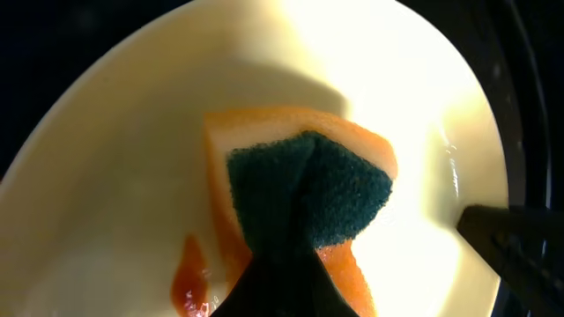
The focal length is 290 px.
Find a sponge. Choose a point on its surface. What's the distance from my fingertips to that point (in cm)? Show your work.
Where the fingertips would meet: at (286, 261), depth ≈ 9.5 cm
Sponge: at (298, 176), depth ≈ 10.1 cm
Forward = object depth - fingertip depth = 10.1 - 9.5 = 0.6 cm
Right of the fingertips ≈ 0.4 cm
Down from the fingertips ≈ -2.8 cm
Distance = √(forward² + right² + down²) = √(0.6² + 0.4² + (-2.8)²) = 2.9 cm
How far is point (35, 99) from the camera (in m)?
0.07
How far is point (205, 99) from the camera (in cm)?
9.4
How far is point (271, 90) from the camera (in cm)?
10.3
